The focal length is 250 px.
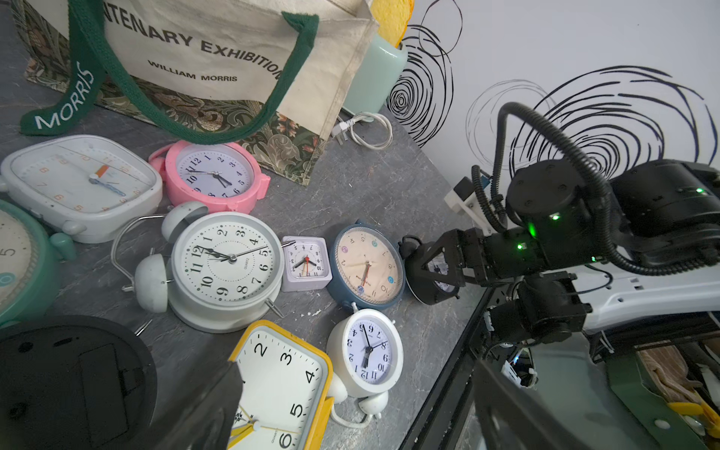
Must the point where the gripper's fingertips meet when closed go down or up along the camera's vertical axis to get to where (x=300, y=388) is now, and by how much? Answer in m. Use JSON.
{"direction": "down", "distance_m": 0.097}

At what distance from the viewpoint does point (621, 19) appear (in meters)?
0.46

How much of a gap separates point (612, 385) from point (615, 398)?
3.1 centimetres

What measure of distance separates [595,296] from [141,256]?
55.8 centimetres

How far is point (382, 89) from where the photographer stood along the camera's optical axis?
548 mm

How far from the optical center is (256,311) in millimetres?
259

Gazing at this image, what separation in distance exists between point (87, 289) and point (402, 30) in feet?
1.98

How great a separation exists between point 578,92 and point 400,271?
20.95 inches

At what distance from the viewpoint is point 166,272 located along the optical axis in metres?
0.23

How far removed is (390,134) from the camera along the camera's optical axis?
1.727 ft

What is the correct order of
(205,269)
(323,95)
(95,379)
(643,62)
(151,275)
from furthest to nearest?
(643,62) > (323,95) > (205,269) > (151,275) > (95,379)

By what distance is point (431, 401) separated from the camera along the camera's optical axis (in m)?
0.34

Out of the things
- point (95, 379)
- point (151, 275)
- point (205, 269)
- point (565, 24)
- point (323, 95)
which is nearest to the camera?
point (95, 379)

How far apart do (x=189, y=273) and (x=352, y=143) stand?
0.42 meters

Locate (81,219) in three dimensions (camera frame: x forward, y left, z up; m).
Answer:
(0.216, 0.237, 0.007)

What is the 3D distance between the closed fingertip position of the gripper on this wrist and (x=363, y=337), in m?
0.22

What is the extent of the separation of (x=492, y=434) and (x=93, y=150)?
1.252 ft

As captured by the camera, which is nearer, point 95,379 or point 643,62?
point 95,379

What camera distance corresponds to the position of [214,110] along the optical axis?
0.33 meters

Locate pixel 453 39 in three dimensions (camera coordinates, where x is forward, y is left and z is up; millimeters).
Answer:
(645, -245, 451)

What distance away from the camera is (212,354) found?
24.9cm

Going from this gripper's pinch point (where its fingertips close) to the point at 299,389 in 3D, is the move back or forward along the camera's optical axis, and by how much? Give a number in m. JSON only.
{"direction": "forward", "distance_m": 0.150}

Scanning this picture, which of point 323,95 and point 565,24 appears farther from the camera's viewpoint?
point 565,24

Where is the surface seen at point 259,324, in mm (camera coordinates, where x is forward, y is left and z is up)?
(247, 96, -89)

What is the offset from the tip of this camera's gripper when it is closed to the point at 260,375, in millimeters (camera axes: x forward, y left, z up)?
(140, 91, -79)

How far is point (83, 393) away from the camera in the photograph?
163mm

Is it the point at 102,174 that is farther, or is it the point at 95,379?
the point at 102,174
